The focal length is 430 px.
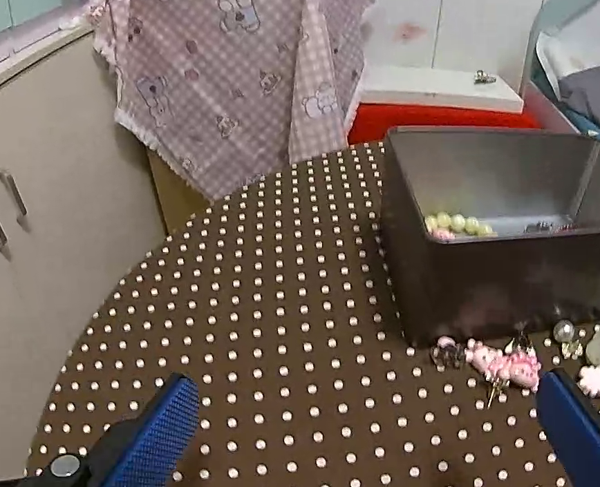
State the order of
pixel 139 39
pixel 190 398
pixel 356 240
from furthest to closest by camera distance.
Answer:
pixel 139 39 → pixel 356 240 → pixel 190 398

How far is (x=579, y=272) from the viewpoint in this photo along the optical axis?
0.16m

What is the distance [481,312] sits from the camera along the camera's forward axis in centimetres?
17.2

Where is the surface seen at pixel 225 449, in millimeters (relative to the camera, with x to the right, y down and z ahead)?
(-33, 82, 157)

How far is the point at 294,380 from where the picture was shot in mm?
181

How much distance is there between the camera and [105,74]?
824 millimetres

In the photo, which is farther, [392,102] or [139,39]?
[392,102]

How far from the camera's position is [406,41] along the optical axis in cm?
143.5

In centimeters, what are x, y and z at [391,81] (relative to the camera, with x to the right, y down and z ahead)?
(29.6, -55.5, 135.4)

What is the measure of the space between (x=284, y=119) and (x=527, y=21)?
1.12 m

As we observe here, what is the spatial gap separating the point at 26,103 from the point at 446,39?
1.40 m

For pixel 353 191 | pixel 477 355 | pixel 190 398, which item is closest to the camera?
pixel 190 398

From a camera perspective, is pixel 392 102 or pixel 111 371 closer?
pixel 111 371

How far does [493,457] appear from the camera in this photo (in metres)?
0.14

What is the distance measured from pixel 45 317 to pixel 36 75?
42.8 centimetres

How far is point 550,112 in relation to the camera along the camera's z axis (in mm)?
1228

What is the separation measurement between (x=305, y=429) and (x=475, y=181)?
172mm

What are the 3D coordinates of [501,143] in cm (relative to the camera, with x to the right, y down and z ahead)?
(11.4, -5.9, 22.1)

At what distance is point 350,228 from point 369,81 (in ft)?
4.05

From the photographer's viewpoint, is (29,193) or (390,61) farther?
(390,61)

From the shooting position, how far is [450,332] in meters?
0.18

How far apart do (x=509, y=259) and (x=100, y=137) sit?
0.91 metres

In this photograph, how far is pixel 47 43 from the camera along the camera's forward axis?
24.97 inches
